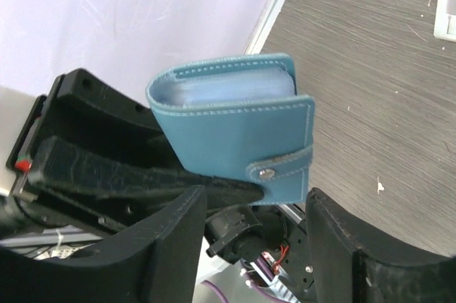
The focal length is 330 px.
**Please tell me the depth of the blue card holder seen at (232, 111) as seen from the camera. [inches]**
Roughly 5.7 inches from the viewpoint.

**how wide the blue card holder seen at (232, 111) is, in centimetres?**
roughly 7.2 centimetres

